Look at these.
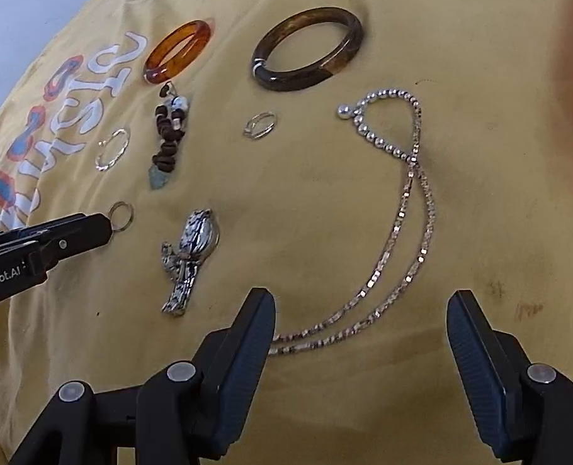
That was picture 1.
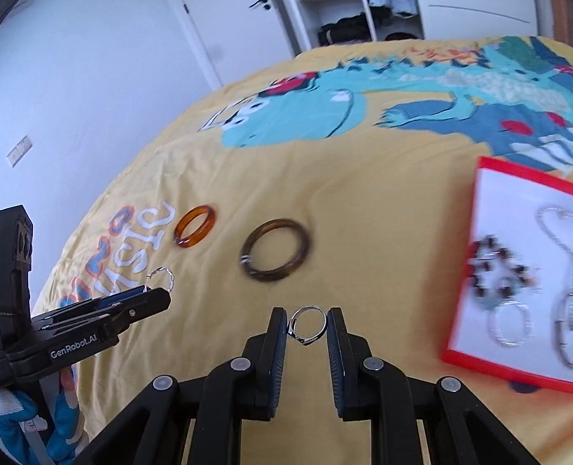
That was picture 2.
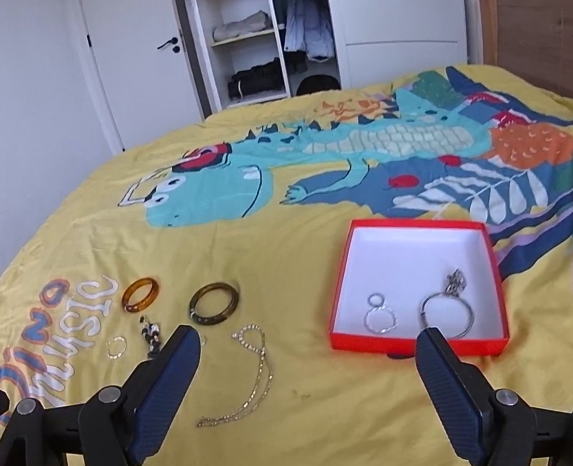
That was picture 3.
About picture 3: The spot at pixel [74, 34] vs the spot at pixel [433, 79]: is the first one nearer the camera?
no
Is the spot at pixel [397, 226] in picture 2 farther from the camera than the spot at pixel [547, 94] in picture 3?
no
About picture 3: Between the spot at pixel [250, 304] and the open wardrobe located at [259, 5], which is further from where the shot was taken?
the open wardrobe located at [259, 5]
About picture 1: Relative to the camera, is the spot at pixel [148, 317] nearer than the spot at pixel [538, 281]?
no
